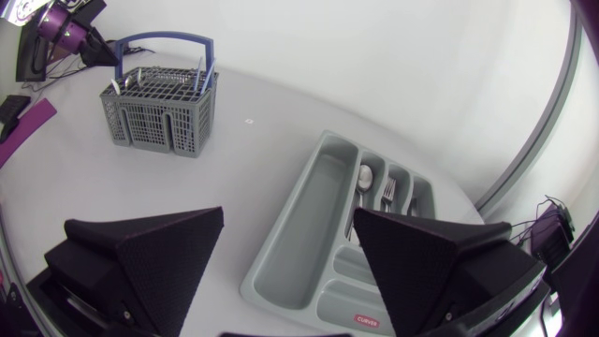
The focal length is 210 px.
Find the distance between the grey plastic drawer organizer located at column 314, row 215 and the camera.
Approximately 14 inches.
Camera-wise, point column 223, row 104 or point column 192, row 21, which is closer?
Point column 223, row 104.
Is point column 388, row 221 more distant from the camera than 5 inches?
No.
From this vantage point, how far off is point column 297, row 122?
Approximately 22 inches.
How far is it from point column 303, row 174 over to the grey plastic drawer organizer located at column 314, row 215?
Approximately 3 inches.
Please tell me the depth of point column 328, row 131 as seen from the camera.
Approximately 18 inches.
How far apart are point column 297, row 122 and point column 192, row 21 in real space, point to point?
Approximately 24 inches.
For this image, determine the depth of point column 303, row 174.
Approximately 13 inches.
